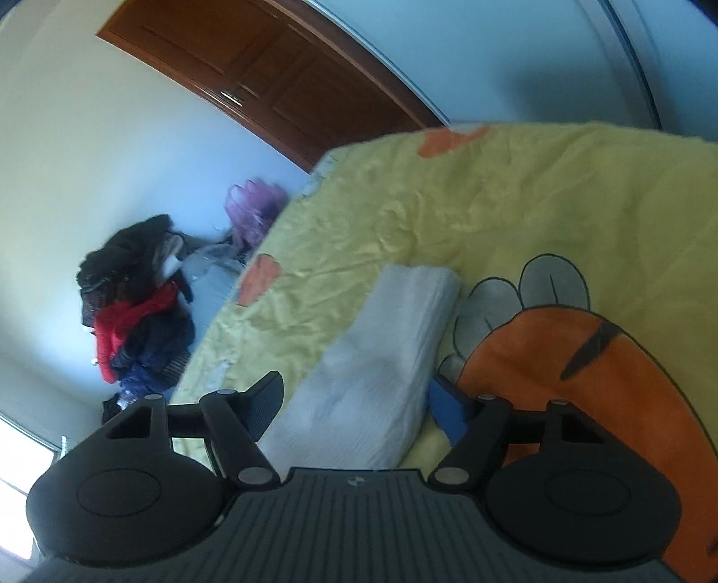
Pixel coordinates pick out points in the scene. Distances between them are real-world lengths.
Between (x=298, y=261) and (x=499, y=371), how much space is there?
0.904ft

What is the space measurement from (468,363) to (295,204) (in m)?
0.436

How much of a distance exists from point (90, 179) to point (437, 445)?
2331 millimetres

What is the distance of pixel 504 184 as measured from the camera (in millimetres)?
179

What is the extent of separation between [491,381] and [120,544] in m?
0.135

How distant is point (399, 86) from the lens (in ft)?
3.081

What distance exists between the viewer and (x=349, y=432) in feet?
0.490

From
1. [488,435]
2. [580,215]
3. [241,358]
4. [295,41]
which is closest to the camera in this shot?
[488,435]

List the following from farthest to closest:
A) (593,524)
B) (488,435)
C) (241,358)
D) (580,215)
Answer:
(241,358) → (580,215) → (488,435) → (593,524)

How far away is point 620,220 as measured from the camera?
11.2 cm

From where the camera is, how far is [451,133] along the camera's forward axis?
0.253 meters

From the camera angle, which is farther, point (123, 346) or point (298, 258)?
point (123, 346)

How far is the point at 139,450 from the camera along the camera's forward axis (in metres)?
0.056

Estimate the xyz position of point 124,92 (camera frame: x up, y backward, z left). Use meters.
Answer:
(1.270, -1.369, 1.392)

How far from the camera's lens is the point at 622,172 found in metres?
0.117

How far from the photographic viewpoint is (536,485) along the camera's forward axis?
5.0 cm

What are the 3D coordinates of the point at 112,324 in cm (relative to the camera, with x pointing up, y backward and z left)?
(-10.9, -130.9, 116.5)

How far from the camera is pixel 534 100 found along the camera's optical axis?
24.81 inches

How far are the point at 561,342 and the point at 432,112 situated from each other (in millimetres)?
1148

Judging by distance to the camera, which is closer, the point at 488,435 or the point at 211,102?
the point at 488,435

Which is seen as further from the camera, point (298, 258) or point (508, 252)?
point (298, 258)

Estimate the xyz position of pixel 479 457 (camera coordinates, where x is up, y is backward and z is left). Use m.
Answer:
(-0.033, -0.063, -0.027)

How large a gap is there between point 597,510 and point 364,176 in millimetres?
343
